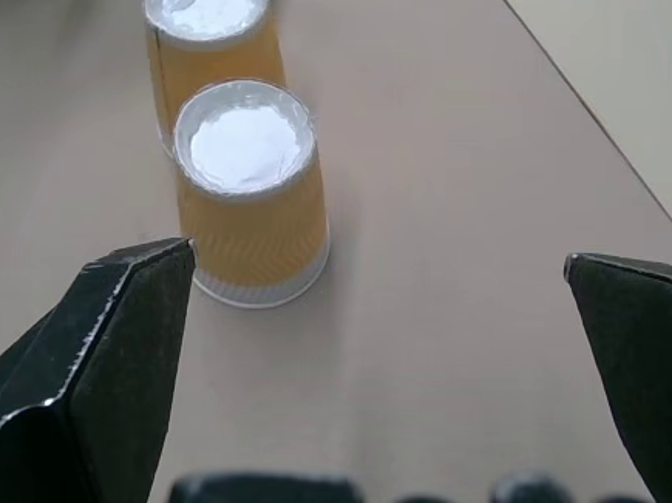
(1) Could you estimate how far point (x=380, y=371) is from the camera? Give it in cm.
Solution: Close to 27.1 cm.
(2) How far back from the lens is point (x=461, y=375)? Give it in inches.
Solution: I'd say 10.7 in.
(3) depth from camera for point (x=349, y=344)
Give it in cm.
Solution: I'd estimate 27.5 cm.
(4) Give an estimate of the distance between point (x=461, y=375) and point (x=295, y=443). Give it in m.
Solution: Close to 0.077 m.
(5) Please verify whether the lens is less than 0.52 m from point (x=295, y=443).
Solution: yes
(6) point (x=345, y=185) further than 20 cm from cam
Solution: yes
